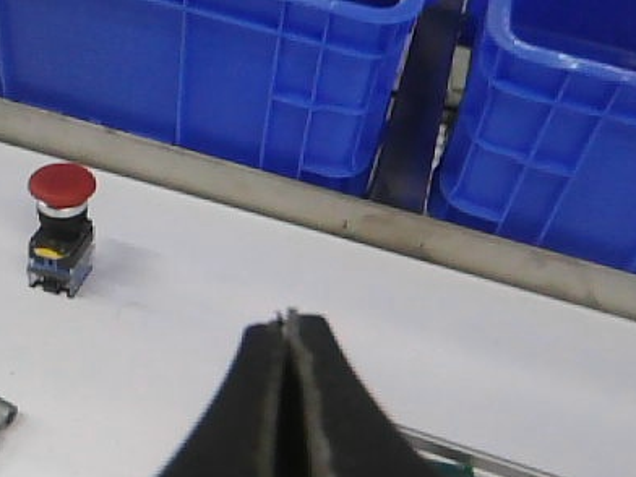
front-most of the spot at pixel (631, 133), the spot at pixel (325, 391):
the spot at pixel (325, 391)
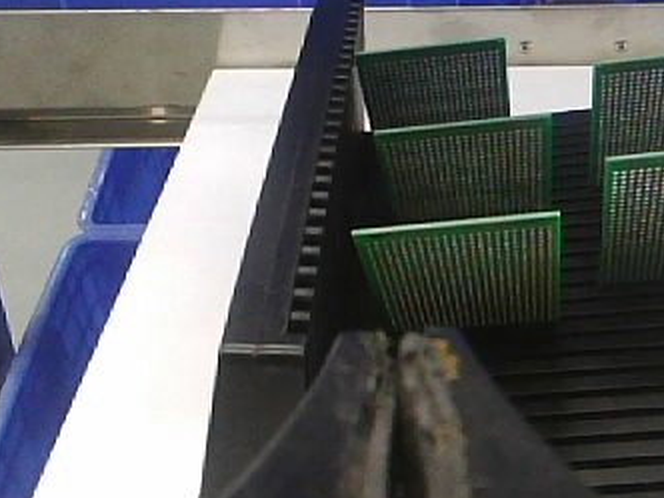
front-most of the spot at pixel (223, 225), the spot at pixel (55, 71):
the spot at pixel (223, 225)
